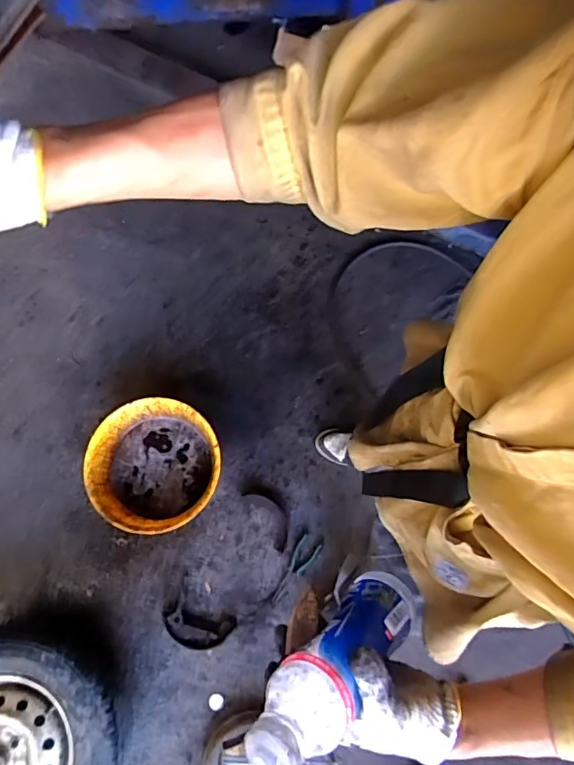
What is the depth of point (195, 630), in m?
1.327
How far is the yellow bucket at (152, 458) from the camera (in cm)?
140.7
